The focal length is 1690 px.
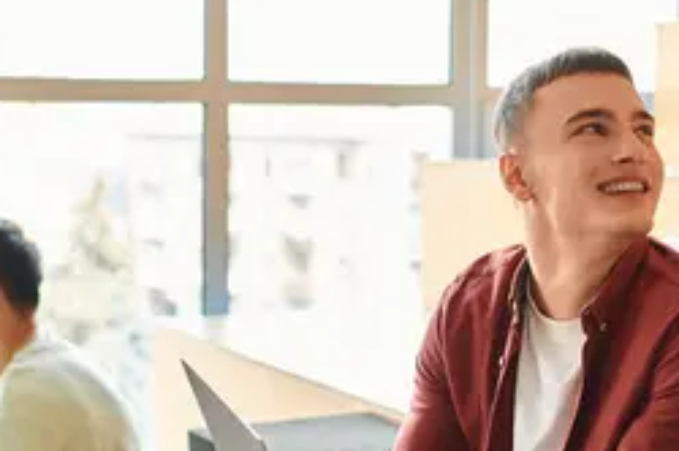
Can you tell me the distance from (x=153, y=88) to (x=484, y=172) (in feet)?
2.77

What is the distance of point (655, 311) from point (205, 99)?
2.52m

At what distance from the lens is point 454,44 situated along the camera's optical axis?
4521 mm

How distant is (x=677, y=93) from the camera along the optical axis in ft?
12.4

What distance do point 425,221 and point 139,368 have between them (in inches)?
30.9

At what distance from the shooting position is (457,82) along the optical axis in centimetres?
454

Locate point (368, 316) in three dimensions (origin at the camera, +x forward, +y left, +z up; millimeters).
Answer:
(4312, -72, -231)

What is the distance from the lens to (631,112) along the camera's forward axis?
194cm

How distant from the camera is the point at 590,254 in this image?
190 centimetres

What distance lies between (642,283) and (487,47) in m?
2.75

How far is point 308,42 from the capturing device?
14.3 ft

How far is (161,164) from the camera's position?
4.21 metres

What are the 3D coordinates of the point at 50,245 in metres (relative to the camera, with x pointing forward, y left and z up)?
(4.08, 0.68, -0.05)

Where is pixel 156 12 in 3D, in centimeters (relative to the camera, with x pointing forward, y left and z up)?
(417, 44, 51)

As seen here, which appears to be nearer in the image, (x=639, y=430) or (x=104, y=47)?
(x=639, y=430)

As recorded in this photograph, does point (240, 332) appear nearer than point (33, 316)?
No

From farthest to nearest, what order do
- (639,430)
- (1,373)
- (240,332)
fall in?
(240,332)
(1,373)
(639,430)

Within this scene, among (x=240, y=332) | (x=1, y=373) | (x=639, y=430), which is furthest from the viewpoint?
(x=240, y=332)

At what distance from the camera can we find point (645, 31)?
4.74m

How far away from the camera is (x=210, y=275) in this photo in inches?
169

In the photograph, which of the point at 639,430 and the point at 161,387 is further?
the point at 161,387

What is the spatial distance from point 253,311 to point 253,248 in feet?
0.53

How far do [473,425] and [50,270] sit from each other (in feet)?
7.31
